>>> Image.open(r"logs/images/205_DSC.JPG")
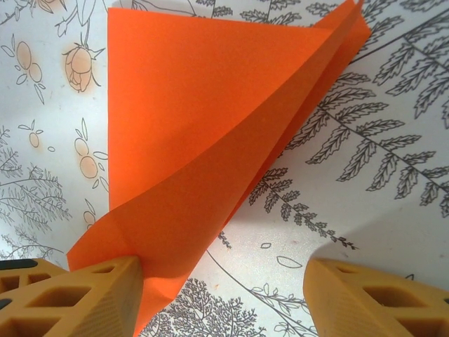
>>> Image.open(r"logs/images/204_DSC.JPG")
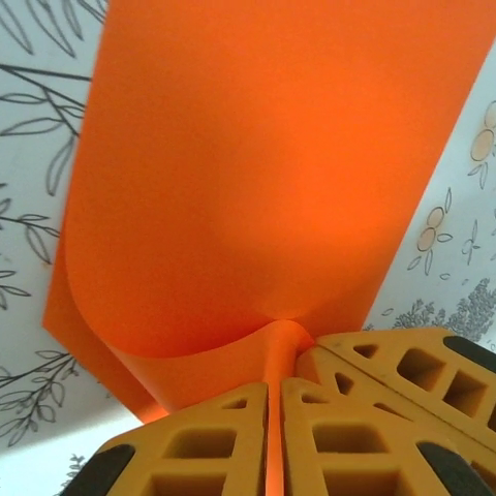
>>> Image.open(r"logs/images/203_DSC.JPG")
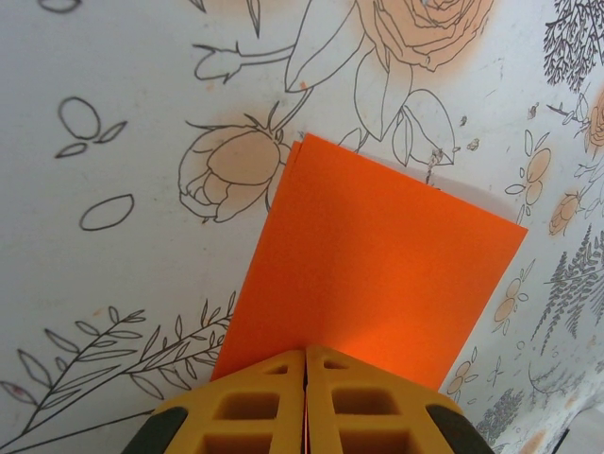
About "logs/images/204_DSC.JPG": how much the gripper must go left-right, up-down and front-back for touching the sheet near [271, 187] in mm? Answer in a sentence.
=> That's 1 mm left, 44 mm up and 20 mm forward.
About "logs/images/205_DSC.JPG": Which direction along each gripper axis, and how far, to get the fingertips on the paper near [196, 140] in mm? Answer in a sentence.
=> That's 10 mm left, 39 mm up and 18 mm forward.
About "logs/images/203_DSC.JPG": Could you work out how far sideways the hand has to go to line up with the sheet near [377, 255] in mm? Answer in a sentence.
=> It comes to 17 mm right.
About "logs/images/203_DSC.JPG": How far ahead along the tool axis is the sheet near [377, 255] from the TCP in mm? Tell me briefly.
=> Approx. 9 mm.
